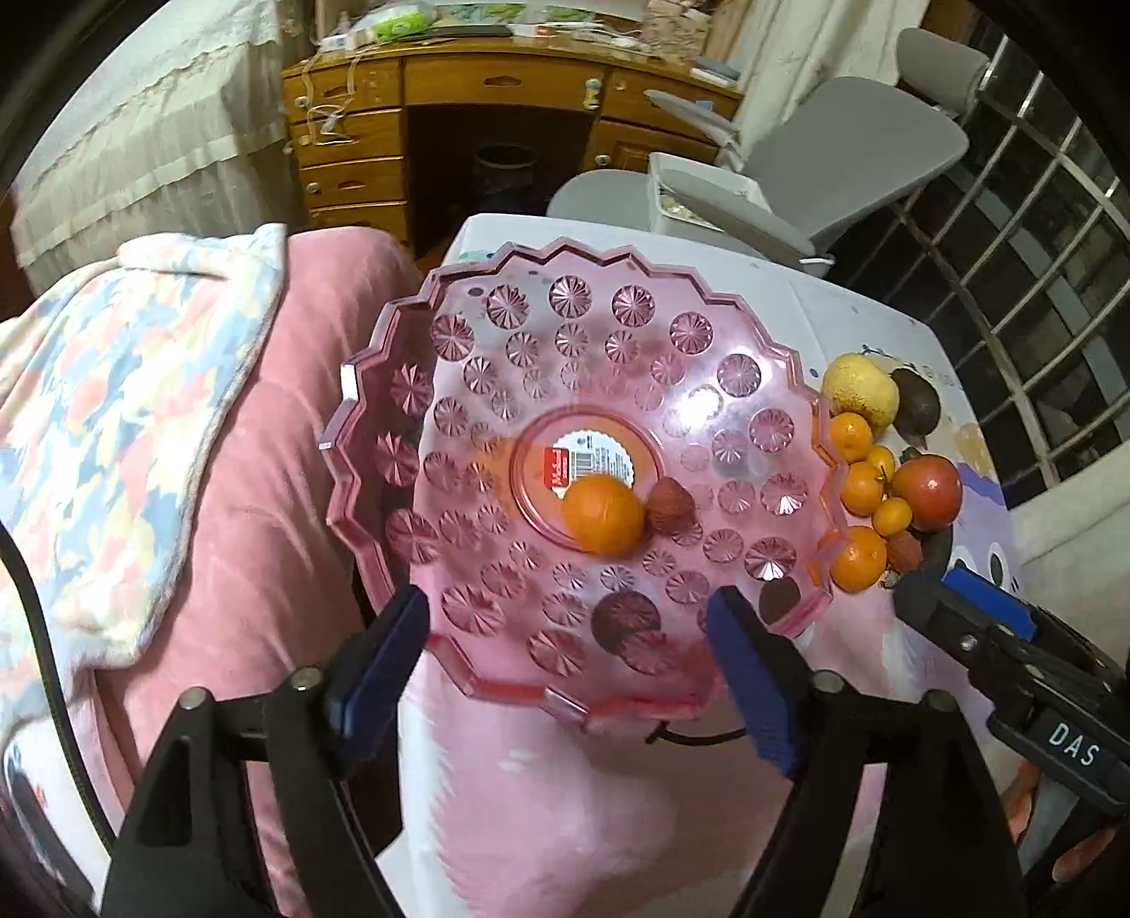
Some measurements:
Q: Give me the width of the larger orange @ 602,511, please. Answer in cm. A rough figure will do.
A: I'd say 4 centimetres.
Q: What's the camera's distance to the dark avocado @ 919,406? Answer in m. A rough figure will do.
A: 0.30 metres or so.
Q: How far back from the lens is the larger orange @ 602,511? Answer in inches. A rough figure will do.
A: Looks like 8 inches.
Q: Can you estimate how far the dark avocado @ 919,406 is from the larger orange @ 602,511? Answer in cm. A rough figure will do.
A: approx 34 centimetres
